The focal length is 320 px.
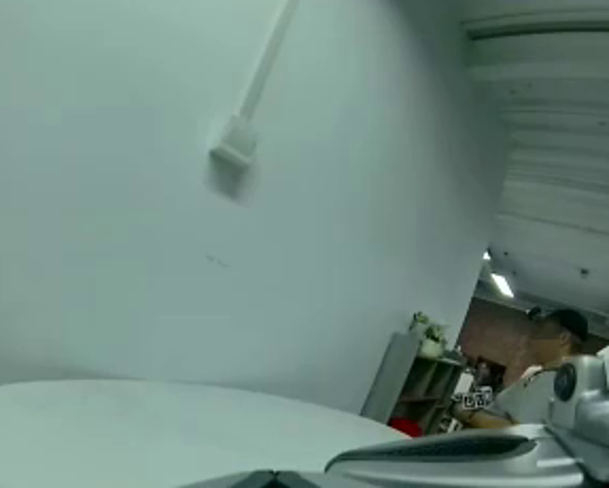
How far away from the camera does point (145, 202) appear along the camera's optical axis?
0.60 metres

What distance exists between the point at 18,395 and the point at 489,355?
621.1 cm

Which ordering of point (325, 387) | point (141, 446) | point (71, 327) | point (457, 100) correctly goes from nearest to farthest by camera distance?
point (141, 446), point (71, 327), point (325, 387), point (457, 100)

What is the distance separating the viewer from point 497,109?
1.88 metres

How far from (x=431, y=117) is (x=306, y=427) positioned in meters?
1.27

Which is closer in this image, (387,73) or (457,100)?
(387,73)

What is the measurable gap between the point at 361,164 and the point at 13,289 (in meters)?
0.98

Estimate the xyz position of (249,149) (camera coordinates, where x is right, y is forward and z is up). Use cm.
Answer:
(-11.8, 70.2, 21.1)

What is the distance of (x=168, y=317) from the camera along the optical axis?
66.2 cm

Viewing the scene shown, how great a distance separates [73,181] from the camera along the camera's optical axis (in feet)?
1.65

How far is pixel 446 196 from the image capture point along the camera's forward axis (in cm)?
151.2

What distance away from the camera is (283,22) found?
0.76 meters

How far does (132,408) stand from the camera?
496 millimetres

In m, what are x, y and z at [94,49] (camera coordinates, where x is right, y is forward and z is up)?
(-0.367, 0.492, 0.377)

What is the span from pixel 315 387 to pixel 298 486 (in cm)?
107.4

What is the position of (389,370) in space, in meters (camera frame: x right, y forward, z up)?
(0.385, 1.317, -0.543)

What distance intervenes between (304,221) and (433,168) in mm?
784

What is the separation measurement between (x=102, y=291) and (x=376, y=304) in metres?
0.98

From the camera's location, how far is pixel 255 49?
723 mm

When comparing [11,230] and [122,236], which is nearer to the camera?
[11,230]

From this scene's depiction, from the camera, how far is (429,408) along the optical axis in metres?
1.63

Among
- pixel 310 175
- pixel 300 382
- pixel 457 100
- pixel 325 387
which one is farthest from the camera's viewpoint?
pixel 457 100

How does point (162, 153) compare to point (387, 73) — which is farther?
point (387, 73)
